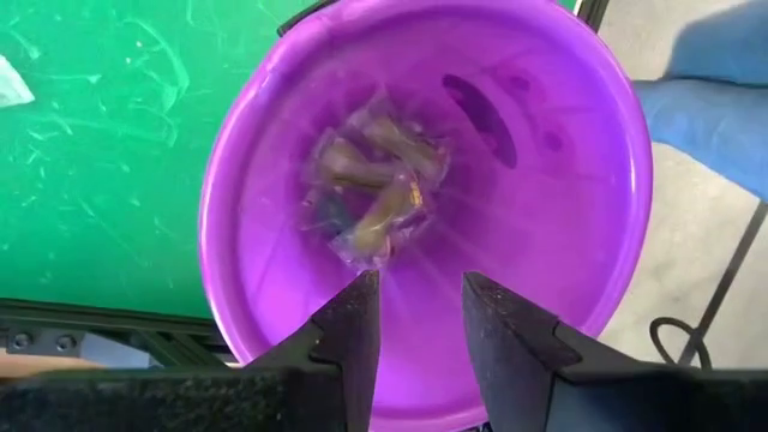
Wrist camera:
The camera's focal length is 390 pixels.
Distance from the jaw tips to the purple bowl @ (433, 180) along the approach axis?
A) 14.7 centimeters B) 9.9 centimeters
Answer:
A
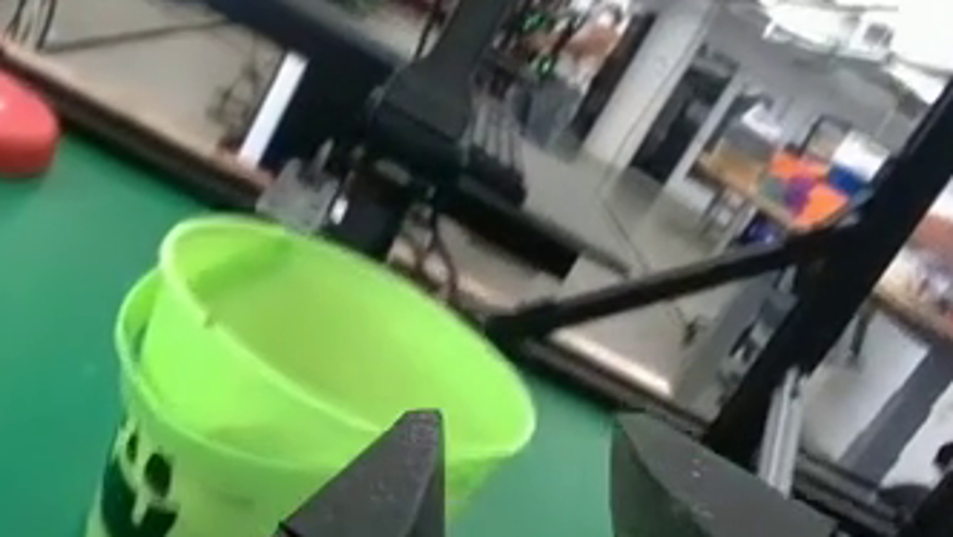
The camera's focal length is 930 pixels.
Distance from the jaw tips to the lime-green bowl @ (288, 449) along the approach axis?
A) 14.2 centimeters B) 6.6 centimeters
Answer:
A
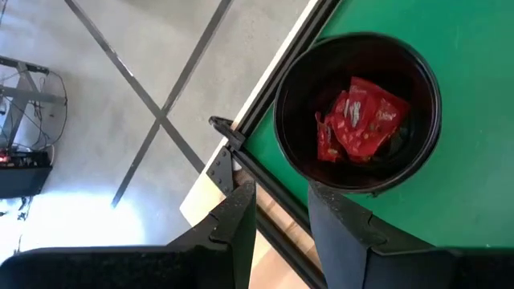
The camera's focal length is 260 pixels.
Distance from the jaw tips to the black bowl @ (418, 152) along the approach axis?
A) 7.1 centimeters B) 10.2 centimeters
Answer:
B
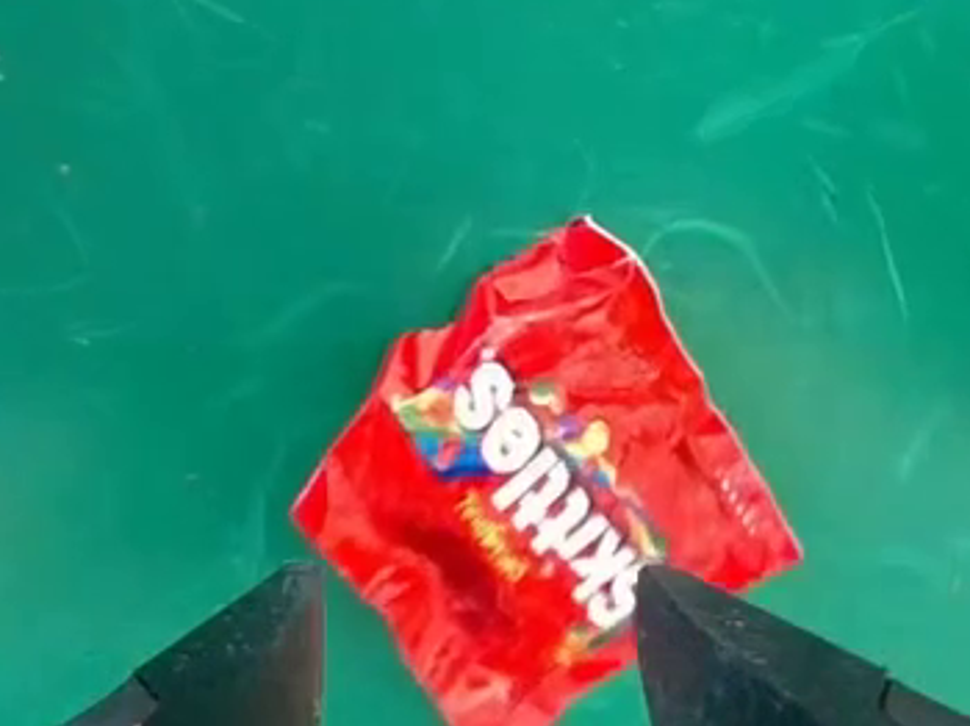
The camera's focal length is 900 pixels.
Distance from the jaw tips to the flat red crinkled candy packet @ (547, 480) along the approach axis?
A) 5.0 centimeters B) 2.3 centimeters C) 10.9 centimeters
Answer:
A
